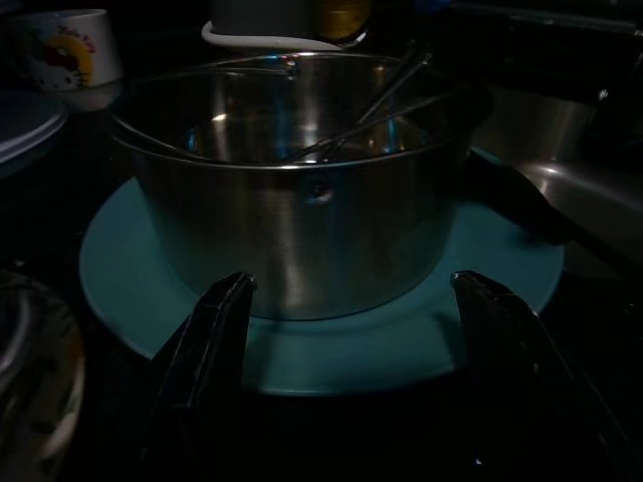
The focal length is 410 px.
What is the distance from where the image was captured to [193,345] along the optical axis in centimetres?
7.5

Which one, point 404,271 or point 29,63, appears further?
point 29,63

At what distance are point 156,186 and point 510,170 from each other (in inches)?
6.23

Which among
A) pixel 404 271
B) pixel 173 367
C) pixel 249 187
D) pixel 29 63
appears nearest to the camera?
pixel 173 367

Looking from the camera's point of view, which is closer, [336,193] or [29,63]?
[336,193]

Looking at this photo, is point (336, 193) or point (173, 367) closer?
point (173, 367)

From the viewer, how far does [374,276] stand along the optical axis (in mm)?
144

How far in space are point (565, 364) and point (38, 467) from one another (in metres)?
0.13

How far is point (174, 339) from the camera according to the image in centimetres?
7.8

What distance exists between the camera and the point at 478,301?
0.10 metres

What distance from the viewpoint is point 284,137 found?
0.23 m

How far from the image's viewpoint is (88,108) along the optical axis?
1.277 ft

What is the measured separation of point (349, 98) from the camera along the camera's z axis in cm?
21.6

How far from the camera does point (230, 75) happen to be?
0.672 feet

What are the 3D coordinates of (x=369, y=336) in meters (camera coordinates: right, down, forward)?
(0.015, 0.033, 0.138)

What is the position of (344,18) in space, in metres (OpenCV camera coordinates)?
(0.026, -0.276, 0.504)

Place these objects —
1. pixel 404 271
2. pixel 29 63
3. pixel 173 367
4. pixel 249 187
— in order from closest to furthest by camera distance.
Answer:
pixel 173 367, pixel 249 187, pixel 404 271, pixel 29 63

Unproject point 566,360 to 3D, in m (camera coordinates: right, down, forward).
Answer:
(0.043, 0.022, 0.072)

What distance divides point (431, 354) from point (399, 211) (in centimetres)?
4.7

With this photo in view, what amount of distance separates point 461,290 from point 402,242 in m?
0.04

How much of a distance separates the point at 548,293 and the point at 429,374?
0.199 feet

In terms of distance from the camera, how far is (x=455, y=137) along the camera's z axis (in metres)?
0.13

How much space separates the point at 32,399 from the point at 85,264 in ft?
0.22
